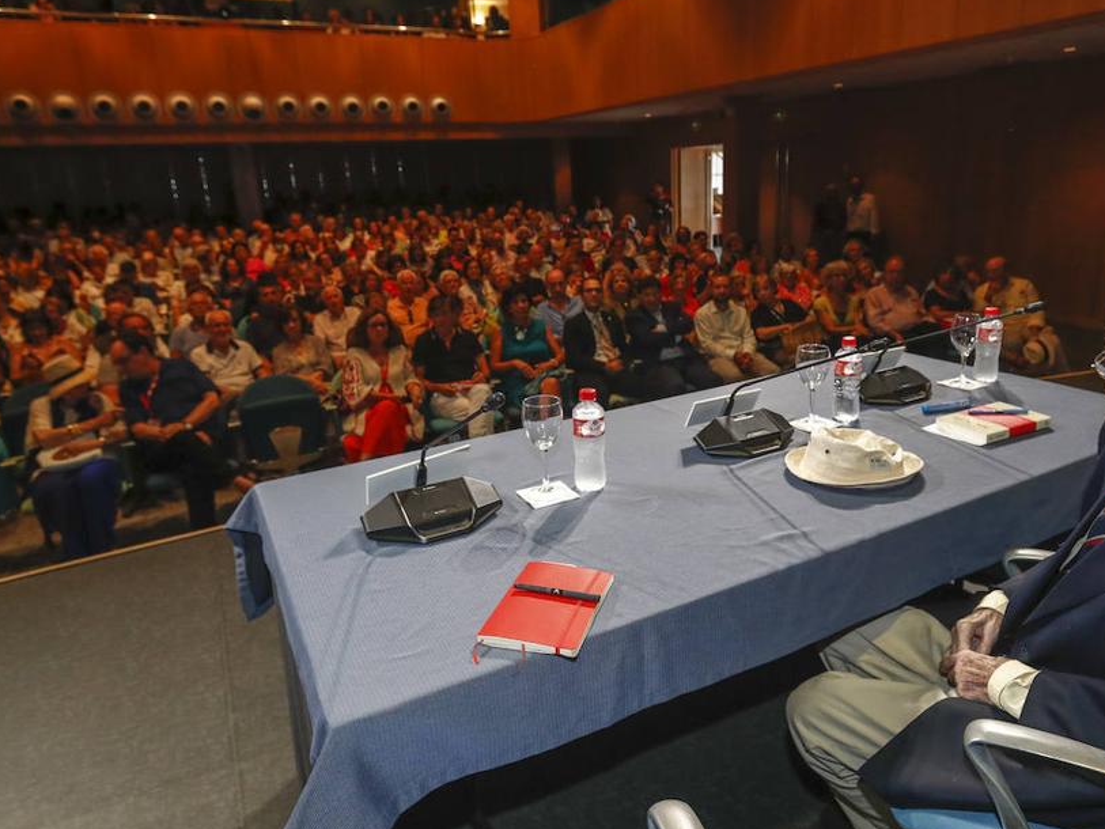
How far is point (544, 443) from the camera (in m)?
1.839
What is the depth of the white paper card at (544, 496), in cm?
183.5
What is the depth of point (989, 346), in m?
2.602
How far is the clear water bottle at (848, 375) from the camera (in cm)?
227.1
